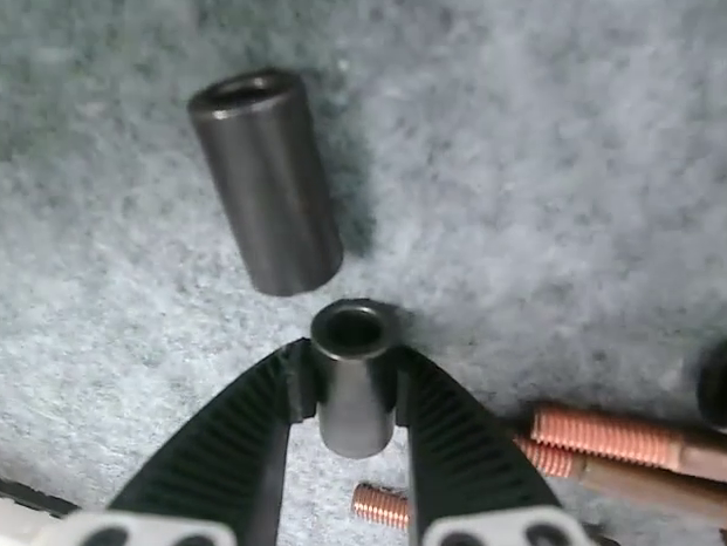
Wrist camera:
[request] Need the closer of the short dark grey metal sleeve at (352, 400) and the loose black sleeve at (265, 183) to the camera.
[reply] Pretty sure it's the loose black sleeve.
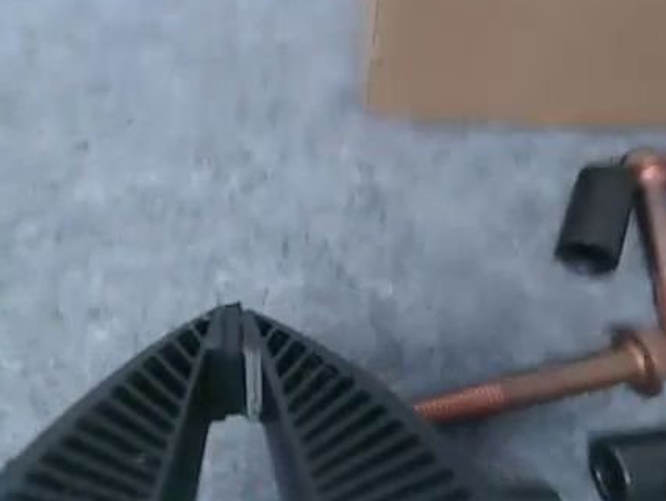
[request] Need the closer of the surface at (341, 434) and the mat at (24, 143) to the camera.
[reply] Pretty sure it's the surface at (341, 434).
